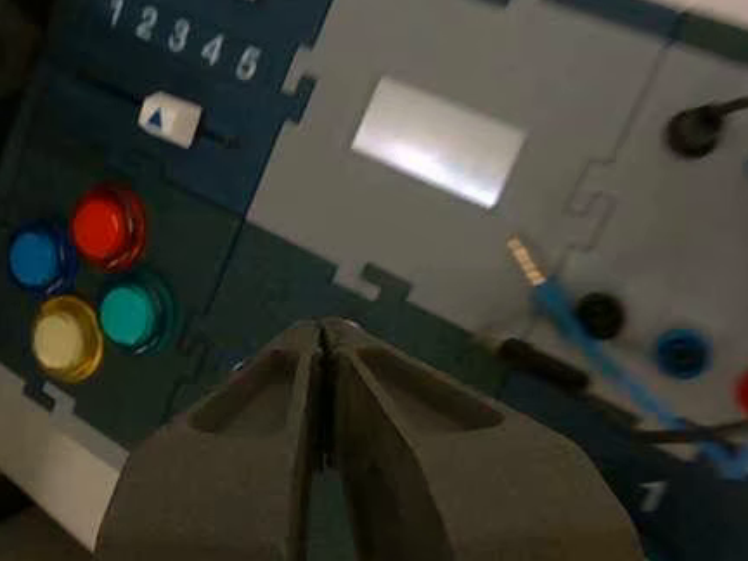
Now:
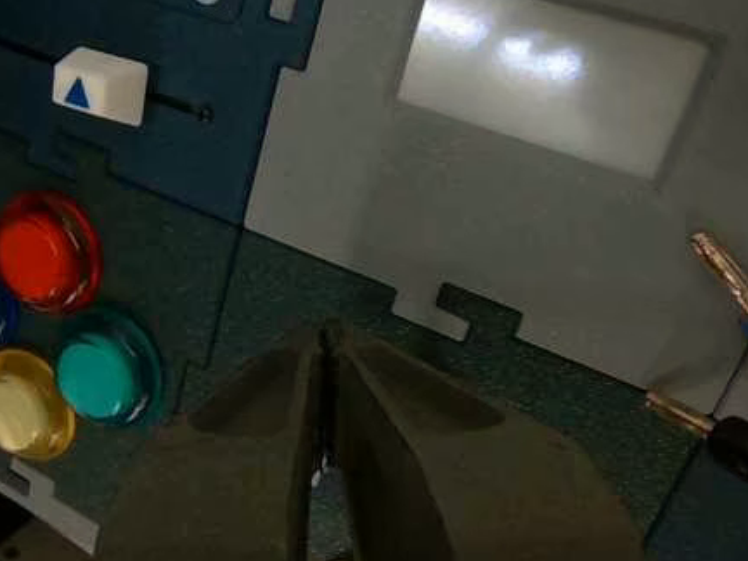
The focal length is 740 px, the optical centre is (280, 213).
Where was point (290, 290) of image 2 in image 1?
[270, 263]
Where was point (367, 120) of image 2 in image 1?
[332, 158]
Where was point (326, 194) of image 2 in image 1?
[301, 202]
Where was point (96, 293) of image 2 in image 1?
[137, 258]
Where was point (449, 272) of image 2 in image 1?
[372, 257]
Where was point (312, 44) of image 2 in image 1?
[305, 110]
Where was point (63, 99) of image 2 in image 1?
[145, 122]
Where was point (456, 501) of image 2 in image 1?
on the gripper
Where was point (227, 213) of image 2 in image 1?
[236, 210]
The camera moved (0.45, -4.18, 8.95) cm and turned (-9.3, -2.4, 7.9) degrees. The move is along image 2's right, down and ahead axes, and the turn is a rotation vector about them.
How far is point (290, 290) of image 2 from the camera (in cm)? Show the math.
In image 1: (270, 263)
Lens distortion: small
With the camera's turn undone = (270, 263) rotated by (9.3, 2.4, -7.9) degrees = (300, 142)
Parallax in y = 142 − 290 = -148 px
Pixels from centre = 142 − 213 = -71 px
Depth = (focal length × move down − pixels from centre × move ahead) ÷ parallax = (740 × (-4.18) − (-71) × 8.95) ÷ (-148) = (-3093.2 − (-635.45)) ÷ (-148) = -2457.75 ÷ (-148) = 16.6 cm
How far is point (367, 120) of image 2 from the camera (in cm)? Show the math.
In image 1: (332, 158)
Lens distortion: small
With the camera's turn undone = (332, 158) rotated by (9.3, 2.4, -7.9) degrees = (348, 25)
Parallax in y = 25 − 120 = -95 px
Pixels from centre = 25 − 213 = -188 px
Depth = (focal length × move down − pixels from centre × move ahead) ÷ parallax = (740 × (-4.18) − (-188) × 8.95) ÷ (-95) = (-3093.2 − (-1682.6)) ÷ (-95) = -1410.6 ÷ (-95) = 14.8 cm
